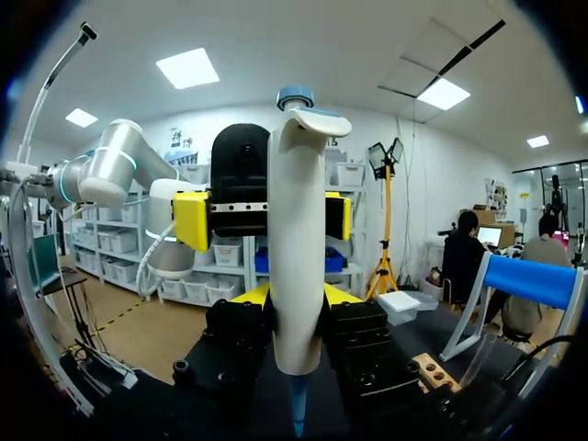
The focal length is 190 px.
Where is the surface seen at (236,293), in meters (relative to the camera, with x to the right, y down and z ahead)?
(-0.659, 0.846, 1.890)

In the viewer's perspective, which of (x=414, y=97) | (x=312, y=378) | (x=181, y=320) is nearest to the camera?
(x=312, y=378)

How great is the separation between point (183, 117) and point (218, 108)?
586 millimetres

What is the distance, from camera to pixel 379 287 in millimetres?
1807

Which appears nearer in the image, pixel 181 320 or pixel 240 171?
pixel 240 171

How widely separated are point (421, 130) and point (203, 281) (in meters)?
3.75

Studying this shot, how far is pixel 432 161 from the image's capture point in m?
2.49

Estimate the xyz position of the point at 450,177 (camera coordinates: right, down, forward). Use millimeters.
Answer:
(2600, -629, 2511)

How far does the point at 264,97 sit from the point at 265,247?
1960 millimetres

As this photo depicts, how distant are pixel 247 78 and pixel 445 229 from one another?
3545 mm

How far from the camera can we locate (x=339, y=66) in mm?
1572

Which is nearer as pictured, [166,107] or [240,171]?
[240,171]

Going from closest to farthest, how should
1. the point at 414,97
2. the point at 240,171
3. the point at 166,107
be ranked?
the point at 240,171 < the point at 414,97 < the point at 166,107

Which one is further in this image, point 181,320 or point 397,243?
point 397,243

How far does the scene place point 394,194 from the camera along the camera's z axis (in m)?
2.43

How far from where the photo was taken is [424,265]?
239.7 centimetres

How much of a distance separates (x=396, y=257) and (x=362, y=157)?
1454 mm

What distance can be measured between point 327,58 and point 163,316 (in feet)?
10.41

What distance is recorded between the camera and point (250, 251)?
182.3cm

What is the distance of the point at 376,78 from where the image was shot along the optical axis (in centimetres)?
168.2

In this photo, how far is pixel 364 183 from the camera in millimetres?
1881

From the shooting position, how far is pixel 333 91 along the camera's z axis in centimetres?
207.3

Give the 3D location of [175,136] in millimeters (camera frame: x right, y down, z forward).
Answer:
(-1815, -1155, 2277)
